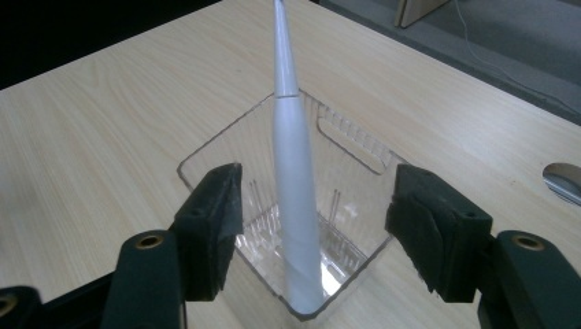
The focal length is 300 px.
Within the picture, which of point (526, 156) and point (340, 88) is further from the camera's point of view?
point (340, 88)

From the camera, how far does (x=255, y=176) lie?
0.22 metres

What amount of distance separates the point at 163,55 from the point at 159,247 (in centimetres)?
42.6

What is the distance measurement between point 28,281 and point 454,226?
311 mm

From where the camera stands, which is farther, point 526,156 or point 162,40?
point 162,40

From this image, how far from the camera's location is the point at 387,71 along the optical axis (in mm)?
388

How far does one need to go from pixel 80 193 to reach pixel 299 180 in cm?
23.4

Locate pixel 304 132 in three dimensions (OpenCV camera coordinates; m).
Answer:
(0.009, -0.020, 0.178)

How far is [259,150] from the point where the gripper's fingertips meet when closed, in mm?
104

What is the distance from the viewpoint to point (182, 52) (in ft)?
1.40

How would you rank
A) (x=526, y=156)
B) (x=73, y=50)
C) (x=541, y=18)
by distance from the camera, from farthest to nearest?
1. (x=541, y=18)
2. (x=73, y=50)
3. (x=526, y=156)

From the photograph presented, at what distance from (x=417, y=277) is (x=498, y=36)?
78.65 inches

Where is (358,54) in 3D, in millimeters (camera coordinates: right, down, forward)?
(96, -155, 413)

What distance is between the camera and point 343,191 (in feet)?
0.70

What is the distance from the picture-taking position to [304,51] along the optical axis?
421mm

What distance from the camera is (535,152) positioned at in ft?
1.00

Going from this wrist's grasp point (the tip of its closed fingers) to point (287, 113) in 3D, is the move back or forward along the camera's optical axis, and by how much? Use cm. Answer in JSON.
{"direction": "forward", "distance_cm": 6.2}

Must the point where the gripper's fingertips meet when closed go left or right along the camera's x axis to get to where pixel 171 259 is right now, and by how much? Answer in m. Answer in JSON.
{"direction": "left", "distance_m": 0.033}

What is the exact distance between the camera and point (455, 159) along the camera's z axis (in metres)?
0.30

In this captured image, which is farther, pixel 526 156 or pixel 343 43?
pixel 343 43

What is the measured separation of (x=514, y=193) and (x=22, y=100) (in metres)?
0.56

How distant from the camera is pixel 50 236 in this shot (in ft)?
0.85

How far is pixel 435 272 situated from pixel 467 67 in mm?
1779

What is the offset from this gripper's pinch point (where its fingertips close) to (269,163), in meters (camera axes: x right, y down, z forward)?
(-0.024, -0.009, 0.114)

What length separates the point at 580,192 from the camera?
293 millimetres

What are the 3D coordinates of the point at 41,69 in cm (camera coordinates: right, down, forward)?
(-44.8, -17.4, 53.4)

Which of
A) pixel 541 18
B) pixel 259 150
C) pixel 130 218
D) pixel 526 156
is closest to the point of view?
pixel 259 150
